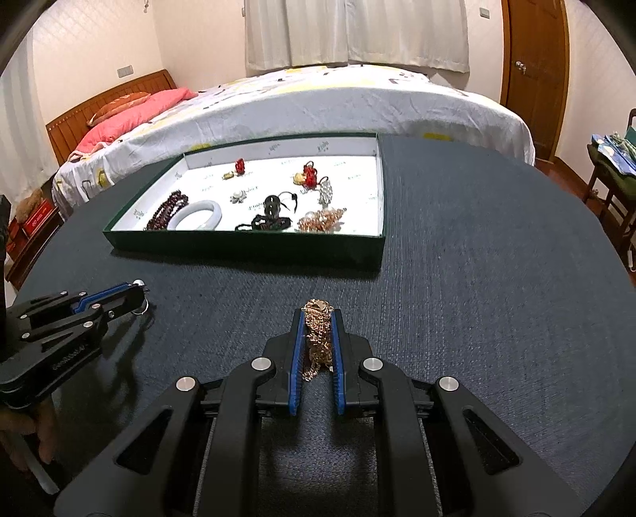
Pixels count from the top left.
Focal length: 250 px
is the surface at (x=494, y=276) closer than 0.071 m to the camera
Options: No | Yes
No
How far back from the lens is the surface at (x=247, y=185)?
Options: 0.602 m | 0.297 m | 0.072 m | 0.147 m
0.297 m
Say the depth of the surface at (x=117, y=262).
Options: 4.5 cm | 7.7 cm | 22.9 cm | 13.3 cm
22.9 cm
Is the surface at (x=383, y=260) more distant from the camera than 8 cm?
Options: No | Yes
Yes
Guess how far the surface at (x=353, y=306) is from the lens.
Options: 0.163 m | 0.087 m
0.163 m
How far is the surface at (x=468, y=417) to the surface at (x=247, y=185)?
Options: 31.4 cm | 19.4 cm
31.4 cm
